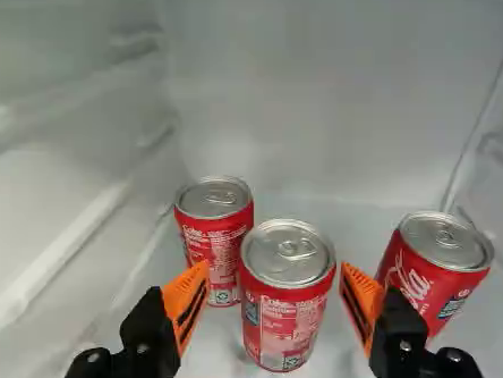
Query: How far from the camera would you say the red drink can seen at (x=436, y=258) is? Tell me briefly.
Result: 15.8 cm.
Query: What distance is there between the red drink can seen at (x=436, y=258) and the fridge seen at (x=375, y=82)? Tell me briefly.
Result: Around 22.8 cm.
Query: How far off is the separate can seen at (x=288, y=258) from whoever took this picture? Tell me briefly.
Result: About 15.1 cm.
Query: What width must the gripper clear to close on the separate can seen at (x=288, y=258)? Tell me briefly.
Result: Somewhere near 4.6 cm.
